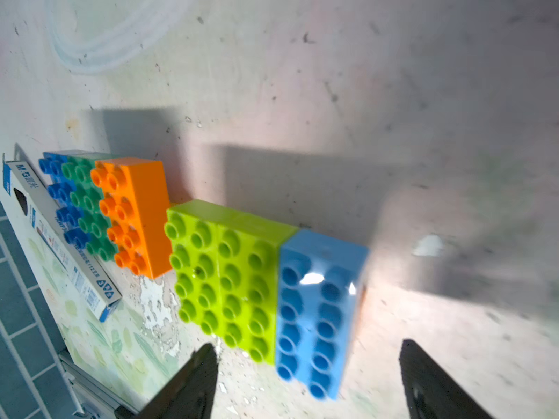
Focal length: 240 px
Input: 8.3 centimetres: is the point at 249,39 farther than that from the camera? Yes or no?
Output: yes
Input: Depth to the point at 490,64, please. I need it in cm.
Output: 7.5 centimetres
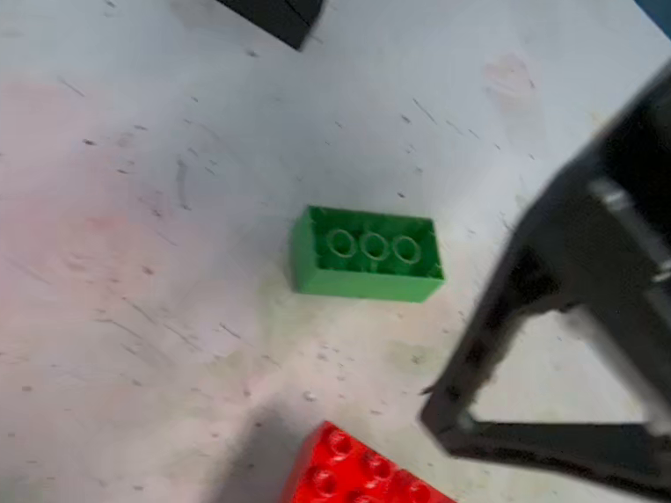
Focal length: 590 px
Input: 16 centimetres: is the point at 368,279 farther than that from the camera? Yes or no?
Output: yes
Input: Depth to the point at 39,94, please. I need it in cm.
Output: 27.1 centimetres
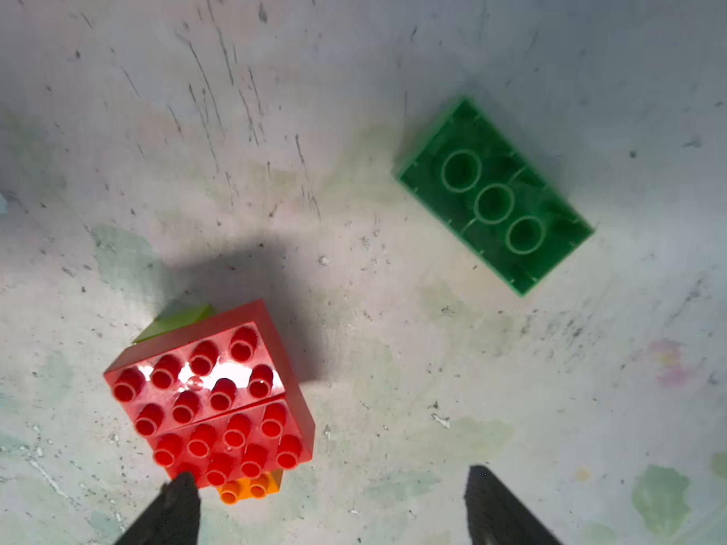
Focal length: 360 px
Input: 20 centimetres: is the point at 606,97 farther than that from the camera? Yes or no?
Output: no
Input: Depth to the point at 66,457, please. I need it in cm.
Output: 19.7 centimetres
